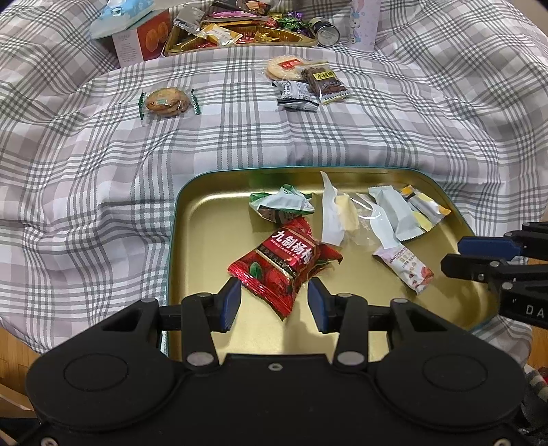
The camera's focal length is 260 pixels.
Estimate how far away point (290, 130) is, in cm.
28.3
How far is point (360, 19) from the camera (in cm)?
39.5
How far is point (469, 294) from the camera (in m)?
0.222
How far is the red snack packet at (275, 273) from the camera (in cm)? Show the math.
True span ≈ 6.9 cm
Edges: (255, 294), (312, 236)
Apparent span = sqrt((312 - 255)^2 + (294 - 236)^2) = 81 px
Distance = focal length * true span / apparent span = 260 * 6.9 / 81 = 22.1 cm
